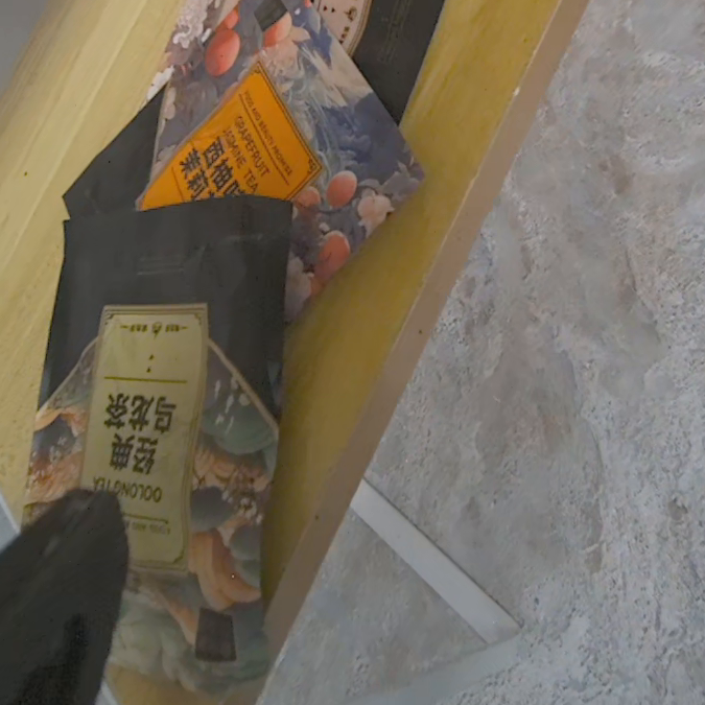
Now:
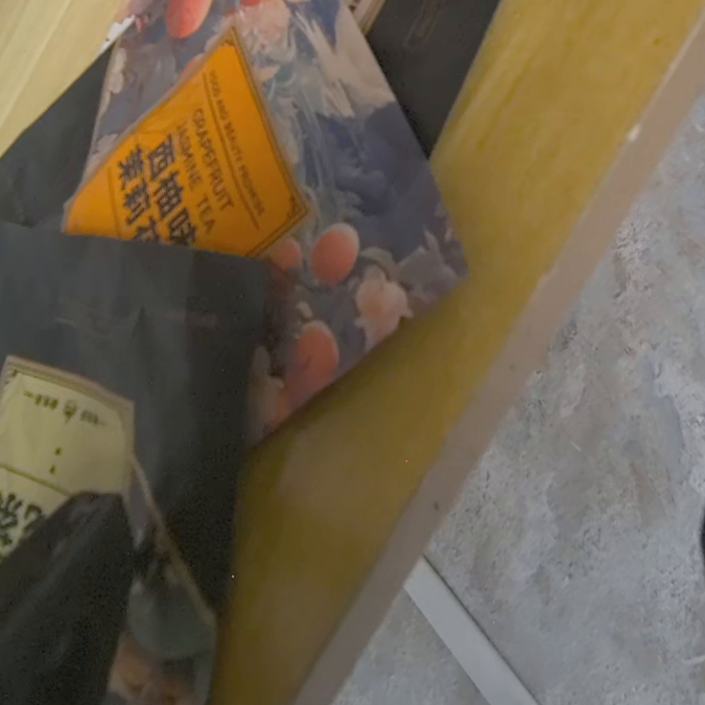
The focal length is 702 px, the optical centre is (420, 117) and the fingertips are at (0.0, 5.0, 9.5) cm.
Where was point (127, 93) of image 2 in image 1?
[180, 117]
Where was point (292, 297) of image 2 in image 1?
[315, 221]
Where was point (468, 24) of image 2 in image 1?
[417, 43]
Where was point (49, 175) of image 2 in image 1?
[121, 182]
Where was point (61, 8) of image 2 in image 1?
[104, 70]
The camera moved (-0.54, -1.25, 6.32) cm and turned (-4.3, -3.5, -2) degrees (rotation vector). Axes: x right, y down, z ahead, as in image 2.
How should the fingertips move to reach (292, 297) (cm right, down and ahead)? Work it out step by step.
Match in image 1: (315, 221)
Lens distortion: small
Corrected for the turn = (315, 221) rotated by (4.3, 3.5, 2) degrees = (357, 164)
Shift in y = 164 - 297 = -133 px
Pixels from centre = 164 - 117 = 47 px
Depth = (focal length * move down - pixels from centre * move ahead) / shift = (702 * (-1.25) - 47 * 6.32) / (-133) = (-877.5 - 297.04) / (-133) = -1174.54 / (-133) = 8.8 cm
Right of the camera ~ -1.6 cm
Down from the camera ~ 2.1 cm
Offset = (right, down, depth) - fingertips = (-1.6, 2.1, 8.8) - (0.0, 5.0, 9.5) = (-1.6, -2.9, -0.7) cm
Would the fingertips close on that exact spot? no
